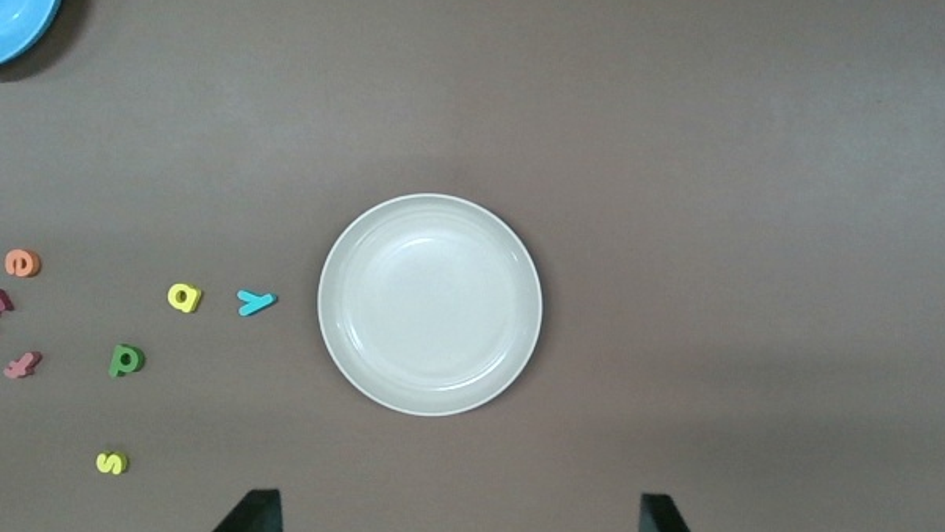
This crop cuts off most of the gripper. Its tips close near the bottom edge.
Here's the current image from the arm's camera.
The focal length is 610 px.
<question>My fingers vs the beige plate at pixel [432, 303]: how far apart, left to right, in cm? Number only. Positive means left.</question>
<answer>5.2</answer>
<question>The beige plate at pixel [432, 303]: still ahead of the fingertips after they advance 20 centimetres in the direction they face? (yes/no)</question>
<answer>yes</answer>
